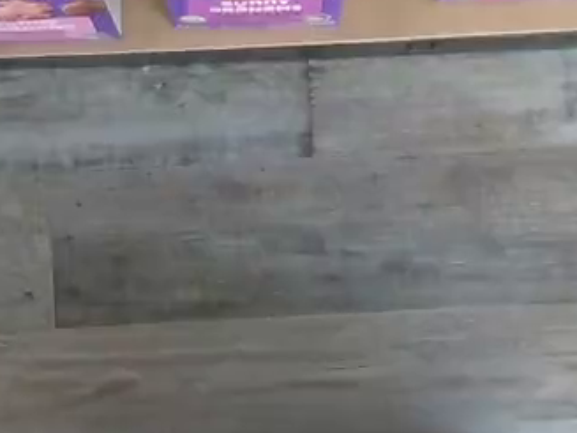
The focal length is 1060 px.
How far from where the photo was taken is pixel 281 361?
0.939m

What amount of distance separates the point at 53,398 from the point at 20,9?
1.131 feet

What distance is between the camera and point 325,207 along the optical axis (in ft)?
3.150

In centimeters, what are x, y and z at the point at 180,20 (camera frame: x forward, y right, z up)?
(88.4, -8.9, 16.0)

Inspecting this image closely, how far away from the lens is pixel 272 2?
84.1cm

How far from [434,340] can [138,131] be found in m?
0.325

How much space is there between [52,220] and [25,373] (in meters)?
0.141

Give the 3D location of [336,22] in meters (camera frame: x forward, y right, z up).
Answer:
(0.902, 0.038, 0.159)

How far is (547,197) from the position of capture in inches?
38.02

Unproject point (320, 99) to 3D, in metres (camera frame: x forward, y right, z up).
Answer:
(0.975, 0.028, 0.104)

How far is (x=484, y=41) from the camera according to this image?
98.5 centimetres

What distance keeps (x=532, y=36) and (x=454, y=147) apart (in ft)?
0.391

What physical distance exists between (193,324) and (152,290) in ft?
0.157

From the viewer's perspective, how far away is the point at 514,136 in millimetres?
973

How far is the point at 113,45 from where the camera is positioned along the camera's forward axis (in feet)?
2.979

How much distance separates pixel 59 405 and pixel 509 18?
509 millimetres

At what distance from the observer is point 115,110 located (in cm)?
97.1

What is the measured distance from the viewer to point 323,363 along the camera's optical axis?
3.083ft
